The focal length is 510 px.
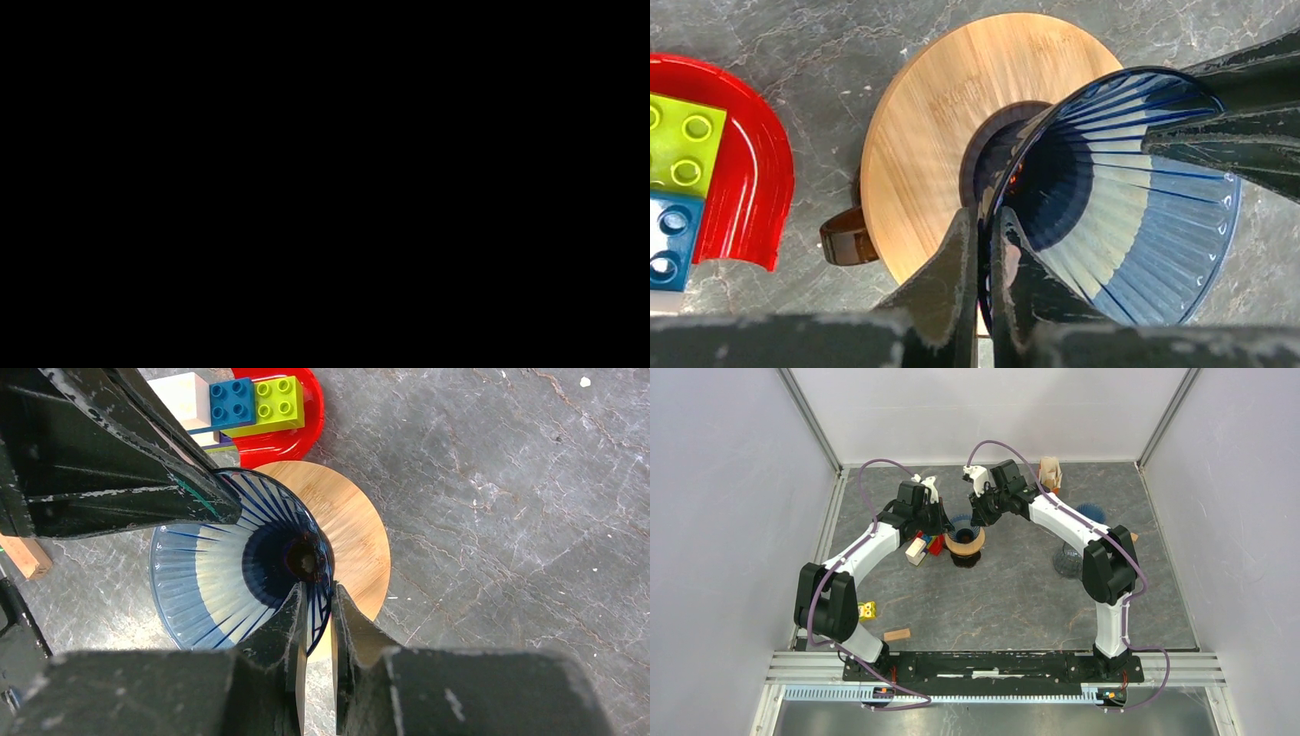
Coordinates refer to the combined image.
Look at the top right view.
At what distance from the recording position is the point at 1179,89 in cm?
14.1

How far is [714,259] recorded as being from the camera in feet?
0.782

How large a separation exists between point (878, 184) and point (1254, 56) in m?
0.116

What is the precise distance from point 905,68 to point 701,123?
0.077 metres

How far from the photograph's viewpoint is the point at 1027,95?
18.3 cm

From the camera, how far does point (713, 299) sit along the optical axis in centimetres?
24.1

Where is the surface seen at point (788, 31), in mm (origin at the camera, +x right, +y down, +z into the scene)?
(-85, -70, 233)

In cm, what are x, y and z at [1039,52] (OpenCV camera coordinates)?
(2.3, -4.8, 18.2)

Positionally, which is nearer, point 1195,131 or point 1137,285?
point 1195,131

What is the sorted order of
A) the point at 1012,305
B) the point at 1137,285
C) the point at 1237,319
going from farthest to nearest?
the point at 1237,319 > the point at 1137,285 > the point at 1012,305

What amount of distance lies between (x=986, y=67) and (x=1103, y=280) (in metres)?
0.095

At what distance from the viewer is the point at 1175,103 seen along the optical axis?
14.7 centimetres

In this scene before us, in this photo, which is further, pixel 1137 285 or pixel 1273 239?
pixel 1273 239

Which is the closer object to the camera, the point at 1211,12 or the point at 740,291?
the point at 740,291

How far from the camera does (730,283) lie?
24.3cm

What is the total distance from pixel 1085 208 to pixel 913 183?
0.233 ft

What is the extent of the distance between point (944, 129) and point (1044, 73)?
44 millimetres

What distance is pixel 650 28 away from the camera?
211 millimetres

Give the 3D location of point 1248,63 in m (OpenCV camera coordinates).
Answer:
(0.073, -0.032, 0.132)

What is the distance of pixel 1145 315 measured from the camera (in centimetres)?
19.8

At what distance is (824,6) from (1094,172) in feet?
0.481

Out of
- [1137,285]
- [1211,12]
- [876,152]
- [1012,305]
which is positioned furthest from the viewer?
[1211,12]

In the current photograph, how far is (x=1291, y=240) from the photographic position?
0.423m
